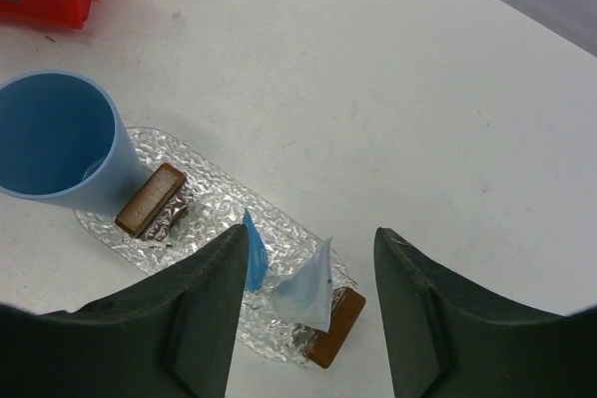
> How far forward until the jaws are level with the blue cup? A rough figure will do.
0.15m.
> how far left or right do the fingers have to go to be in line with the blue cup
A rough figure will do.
0.21m left.
